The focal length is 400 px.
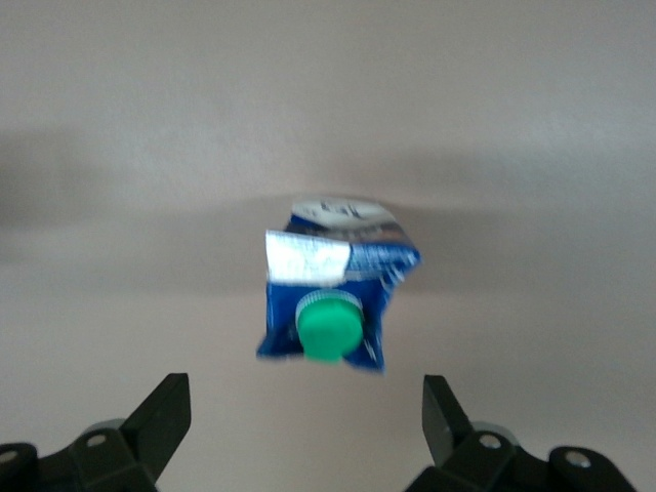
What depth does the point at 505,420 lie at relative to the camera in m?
0.419

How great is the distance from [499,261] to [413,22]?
0.746 feet

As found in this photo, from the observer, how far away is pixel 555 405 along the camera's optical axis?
415 mm

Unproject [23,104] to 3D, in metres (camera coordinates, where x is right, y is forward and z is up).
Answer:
(-0.271, 0.347, 0.129)

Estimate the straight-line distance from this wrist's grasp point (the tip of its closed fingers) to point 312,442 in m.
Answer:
0.299

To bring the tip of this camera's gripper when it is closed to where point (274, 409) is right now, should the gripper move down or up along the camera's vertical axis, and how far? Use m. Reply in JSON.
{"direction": "down", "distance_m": 0.105}

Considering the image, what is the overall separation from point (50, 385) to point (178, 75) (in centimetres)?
34.2

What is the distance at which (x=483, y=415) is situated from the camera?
0.417 meters

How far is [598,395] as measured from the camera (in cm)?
41.2

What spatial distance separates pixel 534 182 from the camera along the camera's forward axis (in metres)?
0.361

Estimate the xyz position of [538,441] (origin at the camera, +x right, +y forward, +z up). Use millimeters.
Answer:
(224, 425, -206)

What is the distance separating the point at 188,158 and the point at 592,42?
36.3 cm

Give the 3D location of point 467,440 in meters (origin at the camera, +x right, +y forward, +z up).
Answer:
(0.037, 0.108, -0.052)

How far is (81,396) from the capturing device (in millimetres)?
414

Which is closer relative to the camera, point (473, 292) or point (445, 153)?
point (445, 153)

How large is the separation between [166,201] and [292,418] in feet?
0.838

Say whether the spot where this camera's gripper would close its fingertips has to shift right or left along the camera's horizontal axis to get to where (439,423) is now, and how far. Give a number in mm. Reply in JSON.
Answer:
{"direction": "right", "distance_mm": 45}

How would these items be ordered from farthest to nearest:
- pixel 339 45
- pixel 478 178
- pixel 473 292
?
pixel 473 292 > pixel 478 178 > pixel 339 45

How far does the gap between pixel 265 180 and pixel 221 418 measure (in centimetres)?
25.5

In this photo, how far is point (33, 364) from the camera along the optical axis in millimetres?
406

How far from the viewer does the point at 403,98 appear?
1.130 ft

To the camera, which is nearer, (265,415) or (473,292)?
(473,292)

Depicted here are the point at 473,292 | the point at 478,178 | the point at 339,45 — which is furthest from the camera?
the point at 473,292

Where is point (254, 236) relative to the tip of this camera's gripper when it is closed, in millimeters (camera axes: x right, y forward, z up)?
(-62, 209, 76)

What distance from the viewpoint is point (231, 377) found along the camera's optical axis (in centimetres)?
40.8

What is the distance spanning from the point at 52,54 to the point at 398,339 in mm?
404

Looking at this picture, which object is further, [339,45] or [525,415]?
[525,415]
